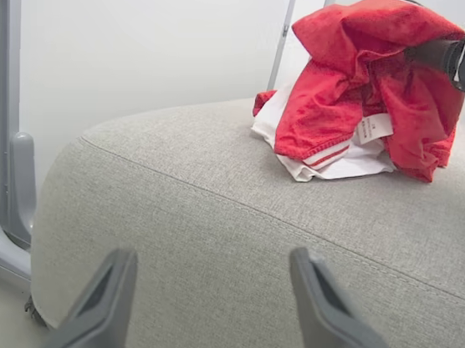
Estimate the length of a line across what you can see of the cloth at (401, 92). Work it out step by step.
Actual size ≈ 15.1 cm
Edges: (300, 76), (463, 103)
Size in the image = sqrt((463 - 300)^2 + (103 - 76)^2) = 165 px
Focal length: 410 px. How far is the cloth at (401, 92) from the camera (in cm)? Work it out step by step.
Distance from the camera = focal length * actual size / size in the image = 410 * 15.1 / 165 = 37.5 cm
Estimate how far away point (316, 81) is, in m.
0.355
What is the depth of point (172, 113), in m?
0.480
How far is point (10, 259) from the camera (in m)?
0.643
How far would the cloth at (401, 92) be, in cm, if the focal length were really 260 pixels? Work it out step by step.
Distance from the camera = focal length * actual size / size in the image = 260 * 15.1 / 165 = 23.8 cm
